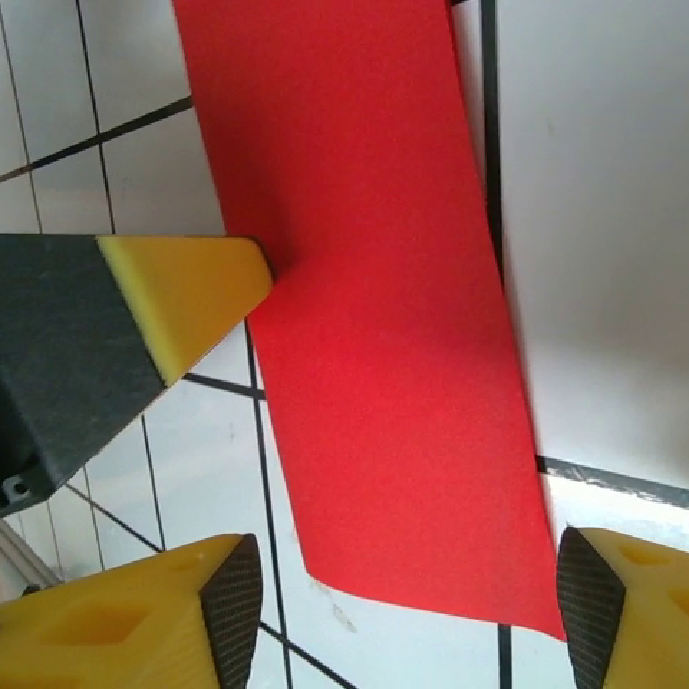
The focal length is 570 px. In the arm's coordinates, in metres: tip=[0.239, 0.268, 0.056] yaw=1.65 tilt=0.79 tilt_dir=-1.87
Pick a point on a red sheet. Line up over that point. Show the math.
Red sheet: at (329, 101)
Spot straight below the gripper: (549, 474)
Offset right in the picture ≈ -0.060 m
Offset up in the picture ≈ 0.087 m
Picture right, in the arm's axes = (cos(yaw), sin(yaw)) = (cos(1.65), sin(1.65)) = (-0.079, 0.997)
Picture up, in the arm's axes = (-sin(yaw), cos(yaw)) = (-0.997, -0.079)
Move = offset right × picture right + offset up × picture up = -0.060 × (-0.079, 0.997) + 0.087 × (-0.997, -0.079) = (-0.082, -0.067) m
Goal = tip + move = (0.239, 0.268) + (-0.082, -0.067) = (0.157, 0.201) m
Length of the move = √((-0.082)² + (-0.067)²) = 0.106 m
Lined up before the move (within 0.02 m)? 0.106 ≥ 0.02, so no
